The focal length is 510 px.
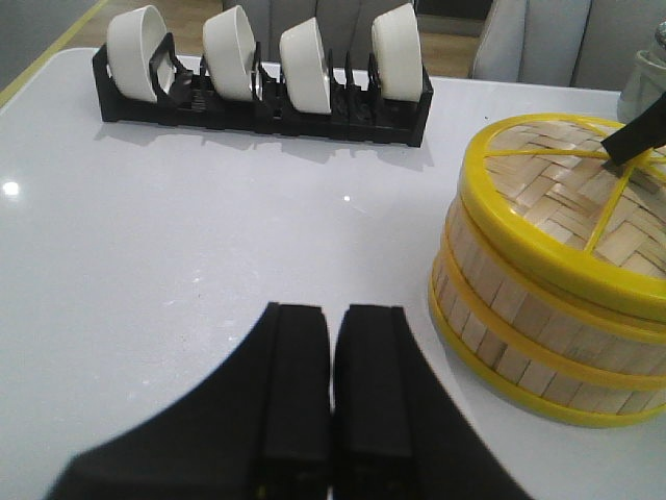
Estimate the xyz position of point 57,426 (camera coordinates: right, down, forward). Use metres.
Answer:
(-0.182, 0.131, 0.339)

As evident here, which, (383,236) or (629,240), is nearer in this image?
(629,240)

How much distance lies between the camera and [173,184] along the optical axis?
0.551 m

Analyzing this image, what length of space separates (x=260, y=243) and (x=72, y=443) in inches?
8.96

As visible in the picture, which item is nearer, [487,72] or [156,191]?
[156,191]

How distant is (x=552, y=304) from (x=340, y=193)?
0.297m

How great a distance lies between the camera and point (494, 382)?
1.280ft

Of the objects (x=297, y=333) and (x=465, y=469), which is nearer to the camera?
(x=465, y=469)

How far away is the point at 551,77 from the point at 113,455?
1100 millimetres

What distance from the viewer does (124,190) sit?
0.534 metres

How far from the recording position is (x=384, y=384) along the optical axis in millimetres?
87

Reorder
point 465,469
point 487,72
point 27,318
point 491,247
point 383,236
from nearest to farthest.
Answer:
point 465,469, point 491,247, point 27,318, point 383,236, point 487,72

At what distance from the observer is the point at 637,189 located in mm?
334

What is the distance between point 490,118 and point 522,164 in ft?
1.372

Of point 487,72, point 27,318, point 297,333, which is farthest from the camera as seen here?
point 487,72

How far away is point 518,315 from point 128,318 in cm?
29.7

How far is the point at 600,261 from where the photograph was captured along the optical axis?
0.300 meters

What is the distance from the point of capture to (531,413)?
1.260 ft

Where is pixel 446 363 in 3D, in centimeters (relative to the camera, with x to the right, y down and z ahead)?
(9.1, 10.9, 41.1)

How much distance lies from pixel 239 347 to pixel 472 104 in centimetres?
75.6

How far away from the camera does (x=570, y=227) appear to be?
1.047 feet

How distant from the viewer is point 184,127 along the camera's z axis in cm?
64.2

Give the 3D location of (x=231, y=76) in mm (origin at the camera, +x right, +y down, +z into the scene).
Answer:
(-123, -181, 616)
